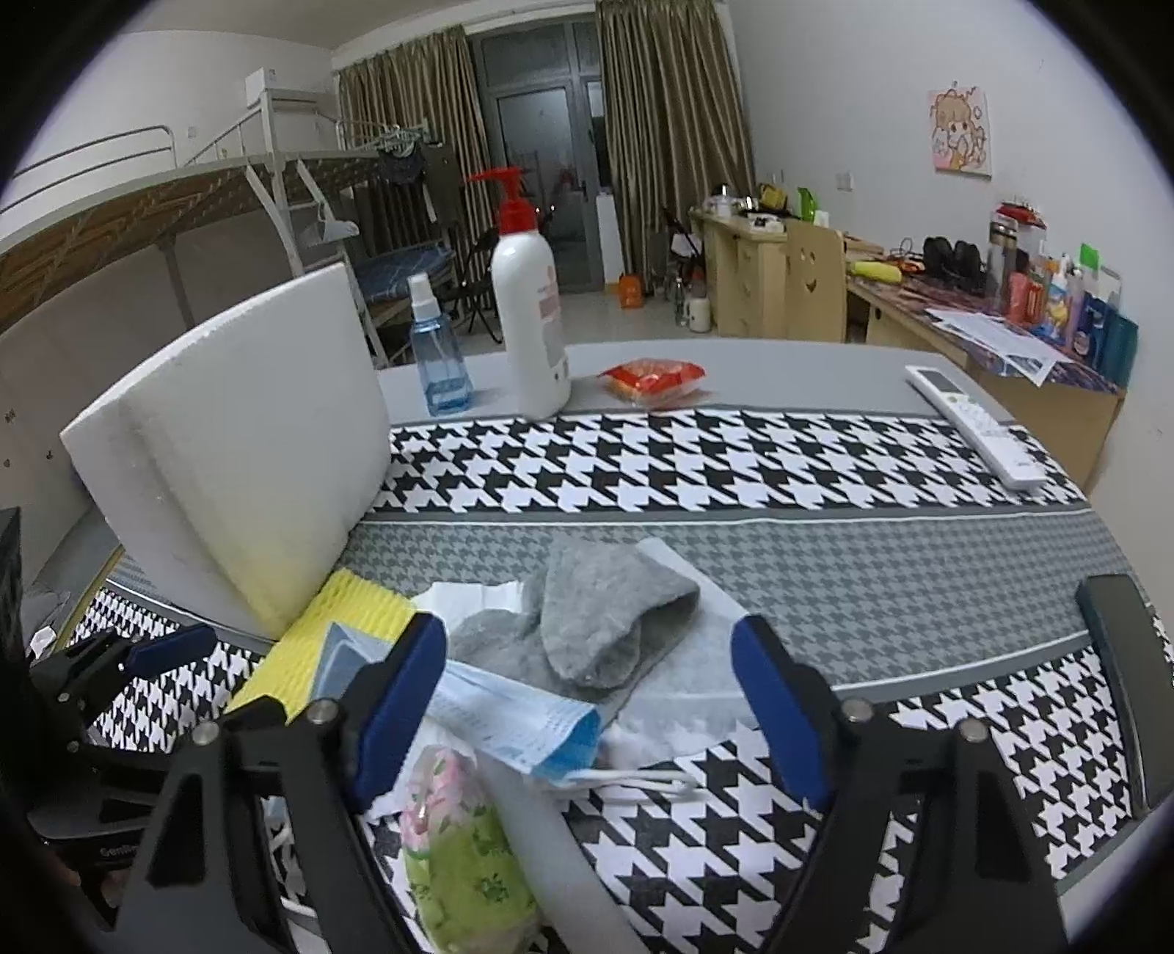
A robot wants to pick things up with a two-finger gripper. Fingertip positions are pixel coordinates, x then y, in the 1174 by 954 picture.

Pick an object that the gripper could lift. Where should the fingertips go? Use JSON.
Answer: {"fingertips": [[522, 633], [720, 593]]}

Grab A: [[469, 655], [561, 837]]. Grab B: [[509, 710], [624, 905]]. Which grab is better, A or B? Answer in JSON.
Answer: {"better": "A", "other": "finger_hits_object"}

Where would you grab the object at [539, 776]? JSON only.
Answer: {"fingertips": [[442, 696], [639, 782]]}

